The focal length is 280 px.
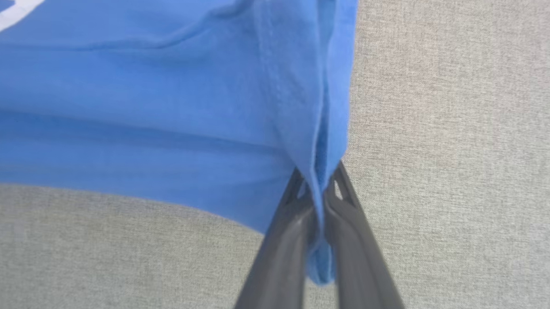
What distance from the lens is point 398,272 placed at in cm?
17.1

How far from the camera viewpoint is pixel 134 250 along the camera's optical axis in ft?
0.621

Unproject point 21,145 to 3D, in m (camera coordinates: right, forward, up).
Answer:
(-0.136, 0.166, 0.005)

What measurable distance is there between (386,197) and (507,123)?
9.6 cm

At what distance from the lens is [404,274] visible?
0.558 feet

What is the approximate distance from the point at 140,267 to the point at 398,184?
0.551 ft

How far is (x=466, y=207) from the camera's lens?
0.167m

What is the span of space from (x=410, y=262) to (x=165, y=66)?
0.585 feet

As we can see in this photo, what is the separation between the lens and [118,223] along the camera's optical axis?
0.623 feet

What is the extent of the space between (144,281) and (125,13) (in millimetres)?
162

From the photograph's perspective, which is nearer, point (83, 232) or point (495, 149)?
point (495, 149)

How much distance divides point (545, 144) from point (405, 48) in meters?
0.113

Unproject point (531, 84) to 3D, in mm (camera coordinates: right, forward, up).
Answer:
(175, 169, 47)

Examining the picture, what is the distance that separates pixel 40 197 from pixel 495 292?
292mm

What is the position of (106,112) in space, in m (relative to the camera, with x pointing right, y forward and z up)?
(-0.083, 0.149, 0.021)

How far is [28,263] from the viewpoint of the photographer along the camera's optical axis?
19.8 centimetres

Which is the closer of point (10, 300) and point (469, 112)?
point (469, 112)

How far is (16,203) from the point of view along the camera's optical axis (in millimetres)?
198

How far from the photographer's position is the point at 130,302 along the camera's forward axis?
19.1 centimetres

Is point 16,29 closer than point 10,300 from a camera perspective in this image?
Yes

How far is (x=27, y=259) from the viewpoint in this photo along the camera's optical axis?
0.198 metres
